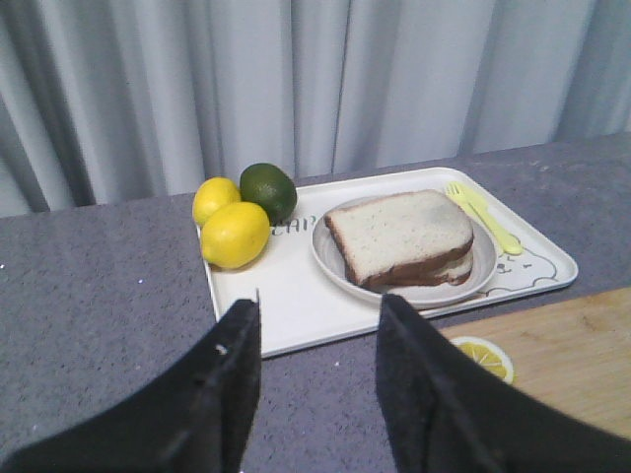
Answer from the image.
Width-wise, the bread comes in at 5.3 in.
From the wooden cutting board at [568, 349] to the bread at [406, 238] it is 6.5 in.
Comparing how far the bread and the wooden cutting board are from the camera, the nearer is the wooden cutting board.
